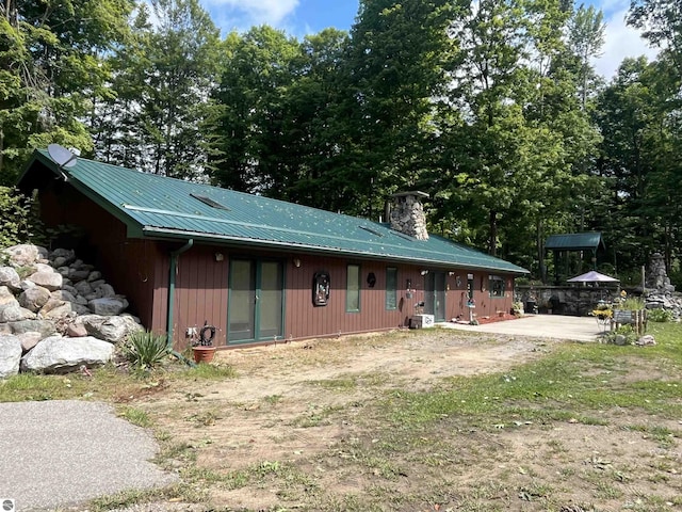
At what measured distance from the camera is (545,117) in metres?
26.0

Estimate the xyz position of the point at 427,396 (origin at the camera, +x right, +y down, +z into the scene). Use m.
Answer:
(1.08, 1.74, 5.97)

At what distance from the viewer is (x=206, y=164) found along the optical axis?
957 inches

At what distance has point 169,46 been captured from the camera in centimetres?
2388

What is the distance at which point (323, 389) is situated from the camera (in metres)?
6.42

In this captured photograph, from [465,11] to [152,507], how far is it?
85.0 feet

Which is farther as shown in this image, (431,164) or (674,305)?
(431,164)

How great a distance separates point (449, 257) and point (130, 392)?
12627mm

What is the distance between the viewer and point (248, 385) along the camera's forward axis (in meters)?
6.62

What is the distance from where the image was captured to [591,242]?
24625 mm

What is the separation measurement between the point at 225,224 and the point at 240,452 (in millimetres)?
5999

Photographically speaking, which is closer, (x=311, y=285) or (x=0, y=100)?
(x=311, y=285)

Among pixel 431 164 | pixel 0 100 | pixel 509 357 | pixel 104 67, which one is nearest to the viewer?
pixel 509 357

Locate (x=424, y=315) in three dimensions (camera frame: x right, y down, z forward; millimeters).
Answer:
(2625, 1856, 15109)

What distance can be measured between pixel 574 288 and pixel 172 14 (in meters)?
24.2

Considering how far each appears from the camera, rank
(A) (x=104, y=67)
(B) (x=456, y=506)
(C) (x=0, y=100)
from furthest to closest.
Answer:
(A) (x=104, y=67) → (C) (x=0, y=100) → (B) (x=456, y=506)

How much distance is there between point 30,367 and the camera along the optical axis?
6191mm

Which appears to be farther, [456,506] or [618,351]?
[618,351]

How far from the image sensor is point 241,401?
5699 mm

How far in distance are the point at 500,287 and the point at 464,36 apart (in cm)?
1305

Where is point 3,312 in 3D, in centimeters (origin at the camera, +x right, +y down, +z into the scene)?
(-466, 77, 666)

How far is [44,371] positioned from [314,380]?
357 cm

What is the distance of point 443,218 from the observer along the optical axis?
25.9 metres
